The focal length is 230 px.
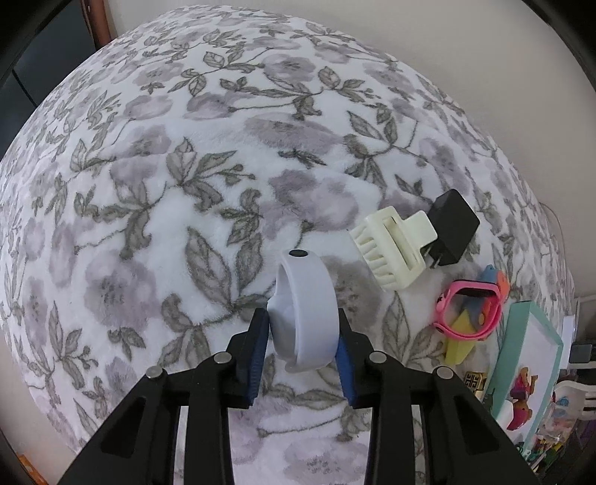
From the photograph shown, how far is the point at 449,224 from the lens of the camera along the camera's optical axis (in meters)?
0.147

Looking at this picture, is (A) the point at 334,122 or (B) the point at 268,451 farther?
(A) the point at 334,122

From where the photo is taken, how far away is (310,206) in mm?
160

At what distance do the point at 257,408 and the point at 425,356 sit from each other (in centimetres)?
13.3

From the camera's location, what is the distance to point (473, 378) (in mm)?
137

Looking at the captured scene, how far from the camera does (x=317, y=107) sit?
185 mm

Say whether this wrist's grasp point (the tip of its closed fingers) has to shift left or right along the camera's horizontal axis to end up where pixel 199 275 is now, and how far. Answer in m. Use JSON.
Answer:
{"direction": "left", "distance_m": 0.063}

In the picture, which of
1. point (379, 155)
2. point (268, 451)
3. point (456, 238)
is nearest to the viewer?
point (268, 451)

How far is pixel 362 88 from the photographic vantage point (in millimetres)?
203

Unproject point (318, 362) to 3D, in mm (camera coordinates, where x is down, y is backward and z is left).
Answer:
(48, -96, -10)

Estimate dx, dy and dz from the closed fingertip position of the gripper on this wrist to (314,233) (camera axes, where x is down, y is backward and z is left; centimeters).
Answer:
(-5.1, -2.6, -1.2)

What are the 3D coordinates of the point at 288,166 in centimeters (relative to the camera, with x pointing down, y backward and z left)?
(-6.8, -16.4, 0.6)

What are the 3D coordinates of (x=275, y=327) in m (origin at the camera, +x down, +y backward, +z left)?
(0.035, -0.112, 0.011)

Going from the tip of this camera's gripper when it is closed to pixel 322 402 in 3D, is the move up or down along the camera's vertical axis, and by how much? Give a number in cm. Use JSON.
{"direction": "down", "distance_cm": 6.5}

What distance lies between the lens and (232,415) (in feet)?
0.403

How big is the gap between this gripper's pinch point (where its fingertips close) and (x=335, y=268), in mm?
44

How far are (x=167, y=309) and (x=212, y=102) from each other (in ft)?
0.608

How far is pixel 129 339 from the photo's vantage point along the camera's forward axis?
0.121 meters

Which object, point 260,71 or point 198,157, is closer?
point 198,157

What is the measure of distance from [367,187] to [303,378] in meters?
0.147

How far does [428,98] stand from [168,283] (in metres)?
0.370

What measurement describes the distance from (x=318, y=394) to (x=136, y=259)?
15.8 centimetres

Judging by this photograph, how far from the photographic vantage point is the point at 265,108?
0.177m

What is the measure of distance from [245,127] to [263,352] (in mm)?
165

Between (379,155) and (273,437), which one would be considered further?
(379,155)

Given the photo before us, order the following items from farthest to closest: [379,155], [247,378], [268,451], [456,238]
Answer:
[379,155], [456,238], [268,451], [247,378]

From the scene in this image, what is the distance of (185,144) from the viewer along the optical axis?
155 mm
